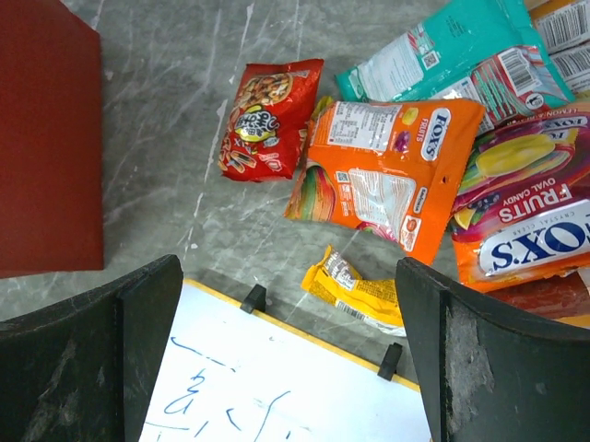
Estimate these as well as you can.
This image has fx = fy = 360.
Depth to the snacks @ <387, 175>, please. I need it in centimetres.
30.1 cm
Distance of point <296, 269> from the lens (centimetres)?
39.1 cm
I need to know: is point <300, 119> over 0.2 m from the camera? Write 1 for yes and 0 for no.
1
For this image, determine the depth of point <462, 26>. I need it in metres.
0.295 m
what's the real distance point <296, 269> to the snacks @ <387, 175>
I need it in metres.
0.149 m
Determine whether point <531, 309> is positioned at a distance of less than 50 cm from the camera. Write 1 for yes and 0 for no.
1
